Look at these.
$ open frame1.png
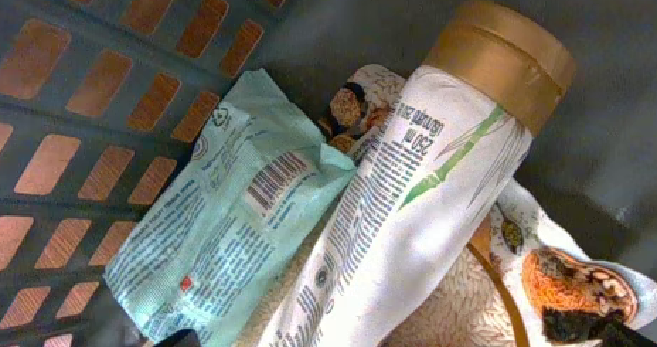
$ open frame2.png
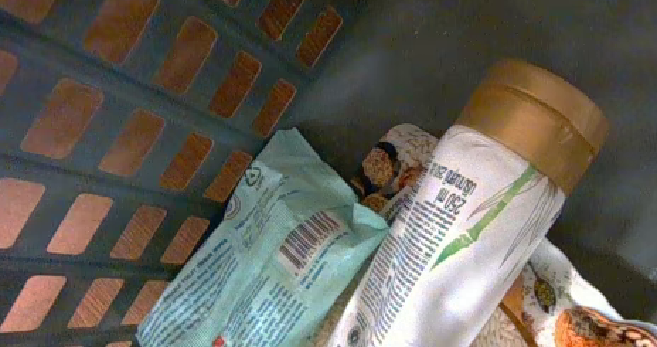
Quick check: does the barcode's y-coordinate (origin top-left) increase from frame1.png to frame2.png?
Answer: yes
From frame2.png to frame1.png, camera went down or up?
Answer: down
